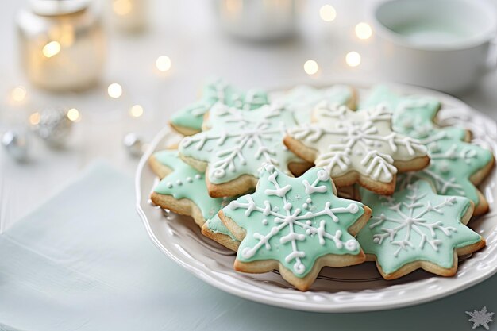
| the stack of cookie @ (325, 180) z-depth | 638 millimeters |
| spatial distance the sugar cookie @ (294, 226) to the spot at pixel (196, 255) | 63 millimeters |
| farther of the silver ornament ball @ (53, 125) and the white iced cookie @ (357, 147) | the silver ornament ball |
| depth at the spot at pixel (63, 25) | 824 millimeters |
